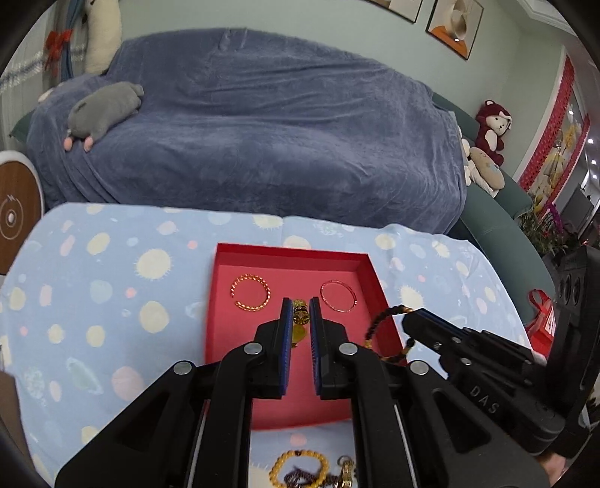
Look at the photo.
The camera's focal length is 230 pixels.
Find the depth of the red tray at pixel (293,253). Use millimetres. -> The camera is 346 millimetres from the red tray at pixel (293,253).
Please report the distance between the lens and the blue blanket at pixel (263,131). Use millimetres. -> Its depth is about 859 millimetres.
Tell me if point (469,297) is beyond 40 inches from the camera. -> no
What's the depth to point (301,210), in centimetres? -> Around 90.4 centimetres.
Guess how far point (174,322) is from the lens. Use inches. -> Around 10.3 inches.
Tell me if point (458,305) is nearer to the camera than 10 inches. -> no
